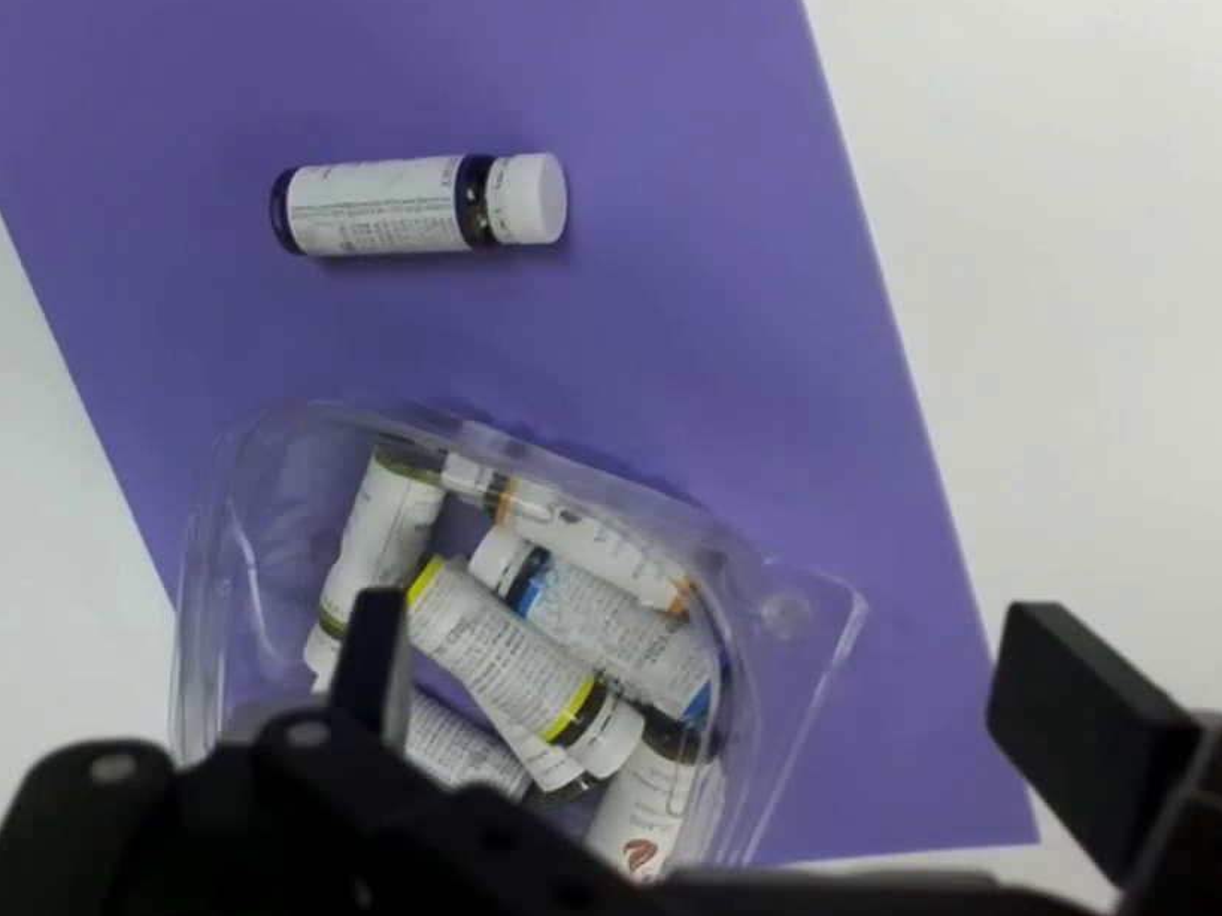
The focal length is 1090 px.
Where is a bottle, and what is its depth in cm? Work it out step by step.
Position in the image: (469, 200)
Opposite edges: (270, 216), (566, 195)
Span in the image = √((566 − 270)² + (216 − 195)²) = 297 px
Real span ≈ 8.1 cm
Depth = focal length × real span / span in the image = 1090 × 8.1 / 297 = 29.7 cm
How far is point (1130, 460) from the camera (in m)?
0.256
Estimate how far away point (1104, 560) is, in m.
0.265
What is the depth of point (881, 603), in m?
0.289
